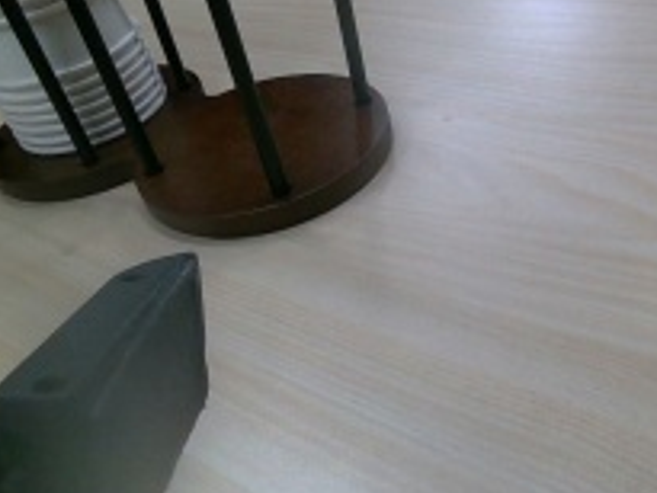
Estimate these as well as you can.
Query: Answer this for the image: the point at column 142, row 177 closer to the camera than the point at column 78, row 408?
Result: No
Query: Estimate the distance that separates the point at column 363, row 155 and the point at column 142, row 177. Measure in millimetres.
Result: 93
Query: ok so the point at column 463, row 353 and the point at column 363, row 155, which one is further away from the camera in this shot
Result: point at column 363, row 155
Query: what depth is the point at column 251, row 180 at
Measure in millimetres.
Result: 267
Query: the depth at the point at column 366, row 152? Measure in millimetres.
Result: 263
